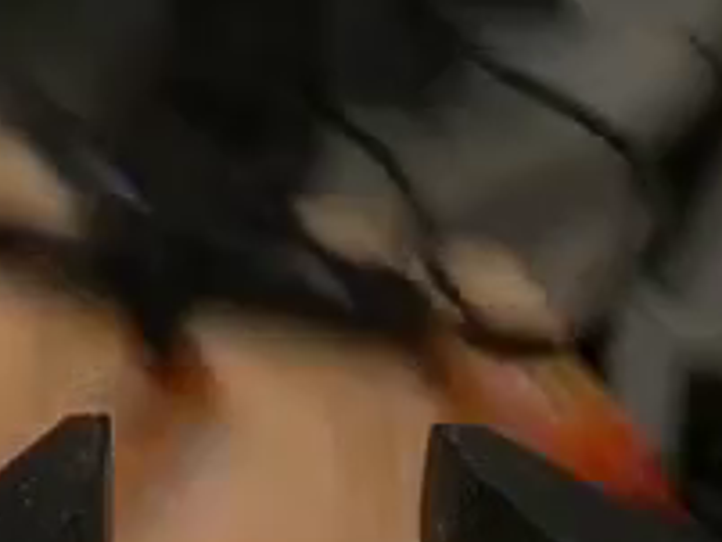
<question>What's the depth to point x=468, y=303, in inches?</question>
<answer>About 38 inches.</answer>
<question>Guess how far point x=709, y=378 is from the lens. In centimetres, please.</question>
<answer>About 98 centimetres.</answer>
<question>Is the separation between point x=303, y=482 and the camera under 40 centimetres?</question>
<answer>No.</answer>
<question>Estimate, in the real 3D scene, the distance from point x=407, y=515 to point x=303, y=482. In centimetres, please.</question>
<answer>About 7 centimetres.</answer>
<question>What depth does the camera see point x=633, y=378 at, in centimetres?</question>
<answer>About 89 centimetres.</answer>
